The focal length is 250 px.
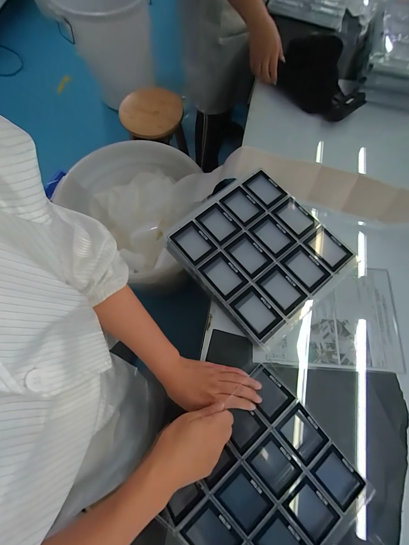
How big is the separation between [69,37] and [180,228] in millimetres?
1781

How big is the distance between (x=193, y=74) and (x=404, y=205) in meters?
0.930

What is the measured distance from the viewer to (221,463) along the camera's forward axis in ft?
1.324

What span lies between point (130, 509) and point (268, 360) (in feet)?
1.037

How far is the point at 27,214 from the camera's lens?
0.185 m

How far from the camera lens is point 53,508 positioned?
0.183m

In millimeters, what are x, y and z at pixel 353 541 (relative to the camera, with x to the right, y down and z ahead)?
(245, 442, 412)

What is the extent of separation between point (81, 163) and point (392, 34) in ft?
3.357

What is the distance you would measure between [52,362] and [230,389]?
29.7cm

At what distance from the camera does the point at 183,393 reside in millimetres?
416

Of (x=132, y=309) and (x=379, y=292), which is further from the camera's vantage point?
(x=379, y=292)

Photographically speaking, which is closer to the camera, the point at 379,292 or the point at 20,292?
the point at 20,292

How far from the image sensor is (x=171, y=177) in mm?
979

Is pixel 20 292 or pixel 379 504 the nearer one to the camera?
pixel 20 292

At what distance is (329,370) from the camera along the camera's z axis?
0.494 metres

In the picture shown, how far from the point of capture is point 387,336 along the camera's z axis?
1.691 feet

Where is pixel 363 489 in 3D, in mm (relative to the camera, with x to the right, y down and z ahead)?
(271, 368, 426)

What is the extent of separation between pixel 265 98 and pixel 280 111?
0.199 feet

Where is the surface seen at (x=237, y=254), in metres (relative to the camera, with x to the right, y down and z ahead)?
(0.068, -0.037, 0.513)

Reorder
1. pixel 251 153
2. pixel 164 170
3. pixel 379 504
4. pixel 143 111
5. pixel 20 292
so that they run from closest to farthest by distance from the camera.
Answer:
pixel 20 292 < pixel 379 504 < pixel 251 153 < pixel 164 170 < pixel 143 111

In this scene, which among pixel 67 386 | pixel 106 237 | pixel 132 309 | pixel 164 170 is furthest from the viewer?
pixel 164 170

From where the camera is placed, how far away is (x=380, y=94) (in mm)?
680

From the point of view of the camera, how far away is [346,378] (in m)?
0.488
